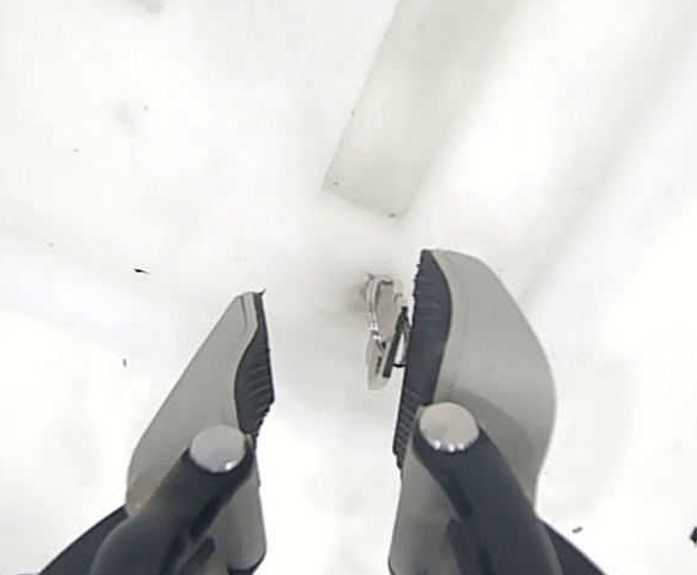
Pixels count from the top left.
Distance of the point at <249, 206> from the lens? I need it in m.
Roughly 0.171 metres
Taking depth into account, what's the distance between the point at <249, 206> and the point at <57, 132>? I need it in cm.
Roughly 6.0 centimetres
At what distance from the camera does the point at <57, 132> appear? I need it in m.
Roughly 0.168 metres
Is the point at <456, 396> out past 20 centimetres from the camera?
No
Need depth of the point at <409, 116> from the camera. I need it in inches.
Roughly 6.2 inches
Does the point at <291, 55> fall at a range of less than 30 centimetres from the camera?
Yes
